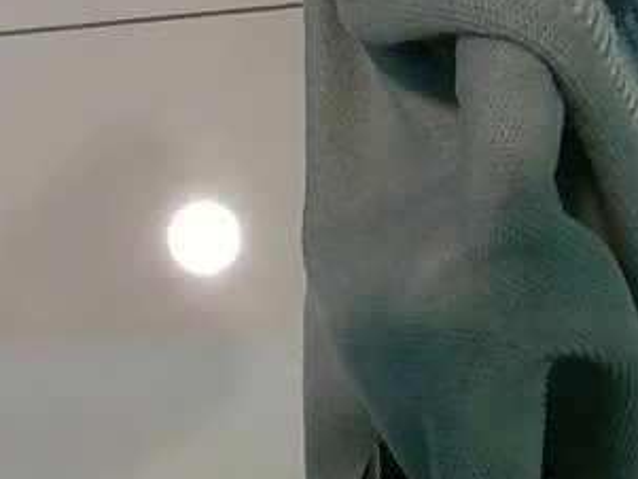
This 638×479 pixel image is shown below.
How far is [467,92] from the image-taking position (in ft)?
0.285

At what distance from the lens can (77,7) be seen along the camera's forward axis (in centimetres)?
77.9

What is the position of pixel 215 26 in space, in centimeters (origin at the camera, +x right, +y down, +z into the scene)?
(-8.7, -17.9, 76.1)

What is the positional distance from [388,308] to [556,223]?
0.059 feet

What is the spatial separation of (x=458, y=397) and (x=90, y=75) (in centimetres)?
74.7

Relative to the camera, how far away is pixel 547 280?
0.078 metres

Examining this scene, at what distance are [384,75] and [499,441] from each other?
0.052 meters

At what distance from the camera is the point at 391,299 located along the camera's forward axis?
0.263ft

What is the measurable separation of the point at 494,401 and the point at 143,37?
2.430 ft

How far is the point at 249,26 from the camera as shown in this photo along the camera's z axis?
2.484 feet

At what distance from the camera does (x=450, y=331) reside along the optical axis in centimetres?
7.3

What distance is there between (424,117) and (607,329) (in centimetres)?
3.2

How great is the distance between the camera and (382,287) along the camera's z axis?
0.083 meters

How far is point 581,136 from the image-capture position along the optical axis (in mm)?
90

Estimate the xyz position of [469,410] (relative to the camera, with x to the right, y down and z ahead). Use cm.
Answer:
(1.3, 1.4, 7.0)

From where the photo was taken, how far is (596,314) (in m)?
0.081

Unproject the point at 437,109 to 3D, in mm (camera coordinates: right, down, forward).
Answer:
(13, -14, 96)
